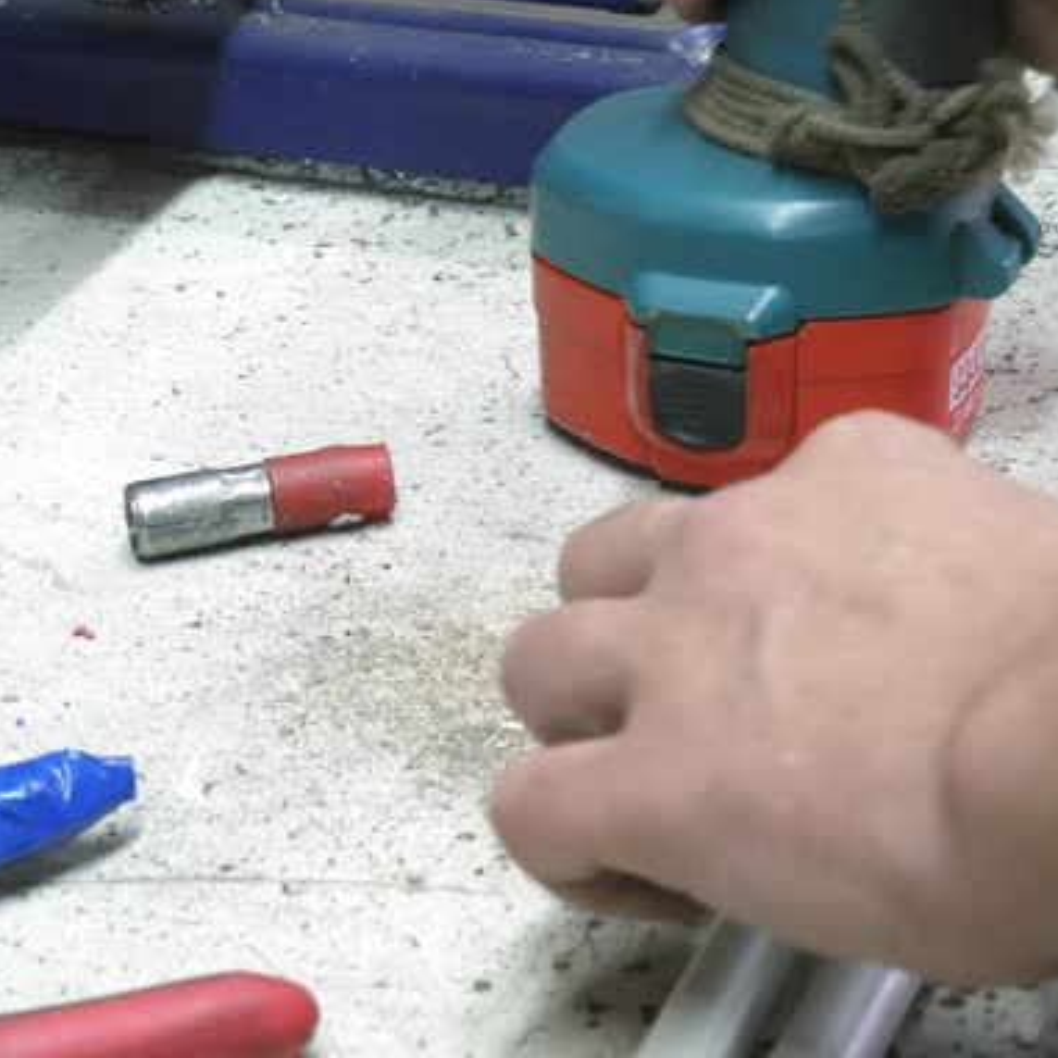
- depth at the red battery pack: 73.4 centimeters
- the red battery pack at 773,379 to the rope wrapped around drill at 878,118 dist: 6.3 centimeters
